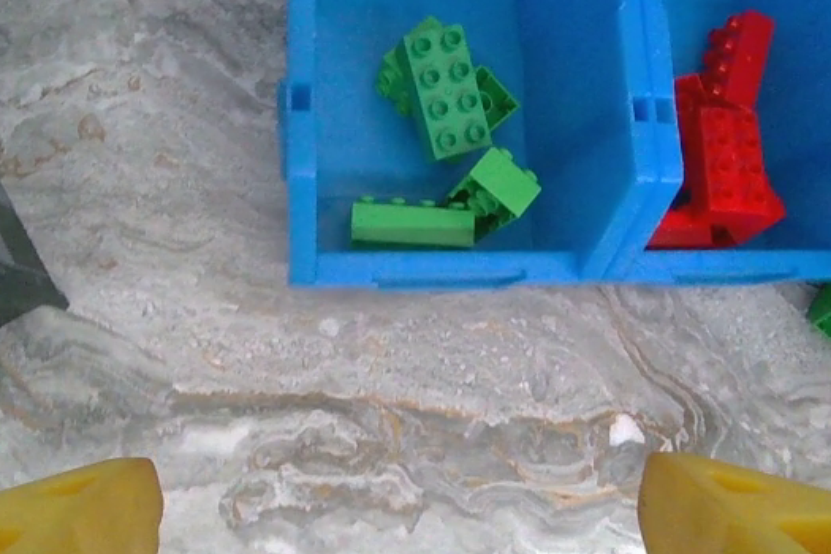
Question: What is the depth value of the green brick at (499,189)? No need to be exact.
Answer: 29 cm

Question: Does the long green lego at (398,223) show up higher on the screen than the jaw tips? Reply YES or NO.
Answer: YES

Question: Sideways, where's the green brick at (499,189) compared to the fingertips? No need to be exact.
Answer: Right: 5 cm

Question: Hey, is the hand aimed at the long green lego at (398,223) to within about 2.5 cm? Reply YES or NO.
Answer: NO

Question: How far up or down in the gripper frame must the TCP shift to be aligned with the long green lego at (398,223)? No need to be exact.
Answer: Down: 5 cm

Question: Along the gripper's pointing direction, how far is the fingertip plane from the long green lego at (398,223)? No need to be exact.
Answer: 22 cm

